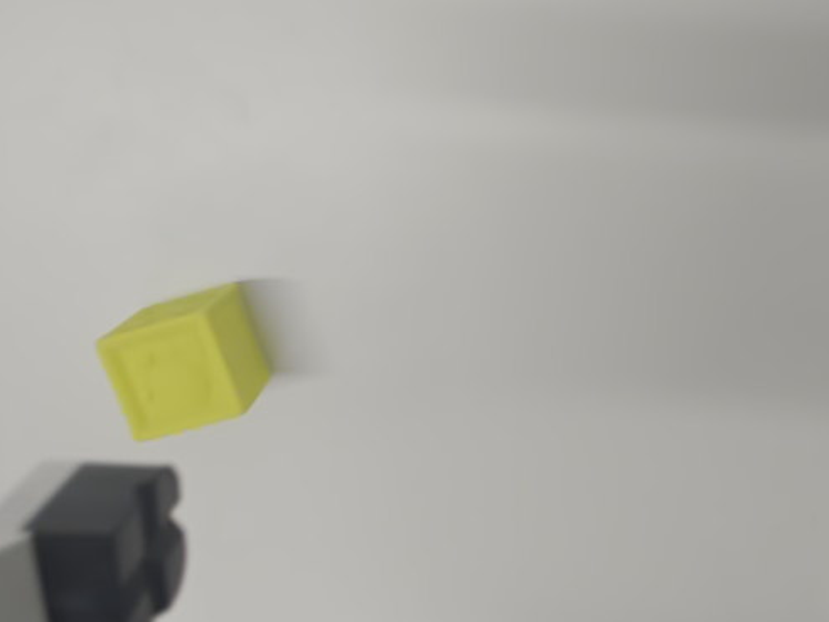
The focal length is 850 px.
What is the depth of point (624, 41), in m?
0.42
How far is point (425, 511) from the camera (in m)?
0.48
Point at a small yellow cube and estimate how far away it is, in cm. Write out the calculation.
Location: (186, 361)
Edge pixels: (163, 304), (206, 423)
Size in the image = sqrt((206 - 163)^2 + (423 - 304)^2) = 127 px
Actual size ≈ 6.3 cm
Distance = focal length * actual size / size in the image = 850 * 6.3 / 127 = 42.2 cm
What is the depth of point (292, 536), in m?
0.48
